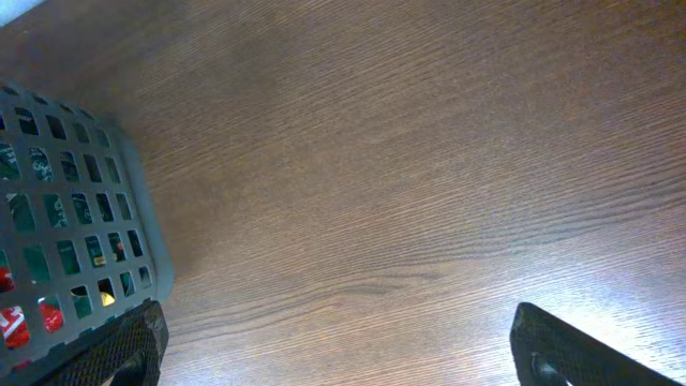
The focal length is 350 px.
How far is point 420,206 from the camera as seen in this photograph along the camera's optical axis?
1.041ft

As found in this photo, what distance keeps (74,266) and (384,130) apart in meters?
0.28

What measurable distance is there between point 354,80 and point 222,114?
0.14 metres

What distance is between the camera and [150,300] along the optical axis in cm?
34.0

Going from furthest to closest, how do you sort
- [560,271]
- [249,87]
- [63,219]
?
[249,87] > [560,271] > [63,219]

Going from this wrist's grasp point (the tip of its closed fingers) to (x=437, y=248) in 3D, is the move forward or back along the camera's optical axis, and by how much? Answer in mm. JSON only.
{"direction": "forward", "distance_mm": 220}

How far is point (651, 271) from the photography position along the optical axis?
0.923 ft

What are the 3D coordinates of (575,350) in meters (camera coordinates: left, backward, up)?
(-0.048, -0.070, -0.032)

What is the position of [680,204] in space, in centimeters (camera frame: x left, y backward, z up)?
(-27.3, -27.6, -1.0)

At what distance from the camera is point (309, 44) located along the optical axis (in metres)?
0.33

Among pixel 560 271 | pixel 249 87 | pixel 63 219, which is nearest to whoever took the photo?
pixel 63 219

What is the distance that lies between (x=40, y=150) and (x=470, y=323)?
0.38 m

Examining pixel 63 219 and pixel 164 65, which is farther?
pixel 164 65

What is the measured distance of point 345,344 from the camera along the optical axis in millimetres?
335

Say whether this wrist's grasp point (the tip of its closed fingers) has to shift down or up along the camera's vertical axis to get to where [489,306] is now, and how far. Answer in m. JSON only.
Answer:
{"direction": "down", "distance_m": 0.067}

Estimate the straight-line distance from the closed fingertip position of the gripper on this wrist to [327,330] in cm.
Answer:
26.3

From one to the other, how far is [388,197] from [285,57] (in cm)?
16.9

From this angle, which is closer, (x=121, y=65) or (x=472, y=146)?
(x=472, y=146)

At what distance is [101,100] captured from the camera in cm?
38.3

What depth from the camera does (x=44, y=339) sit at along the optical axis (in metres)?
0.22

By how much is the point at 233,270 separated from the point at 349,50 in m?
0.25

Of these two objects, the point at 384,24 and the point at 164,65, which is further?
the point at 164,65

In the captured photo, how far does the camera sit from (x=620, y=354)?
66mm

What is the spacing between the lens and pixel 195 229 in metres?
0.36

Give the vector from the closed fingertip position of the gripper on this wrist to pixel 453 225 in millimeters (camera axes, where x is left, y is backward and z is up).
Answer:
(-102, -217, 4)

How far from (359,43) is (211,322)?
0.32 m

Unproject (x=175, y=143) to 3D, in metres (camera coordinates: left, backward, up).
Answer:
(0.174, -0.366, 0.051)
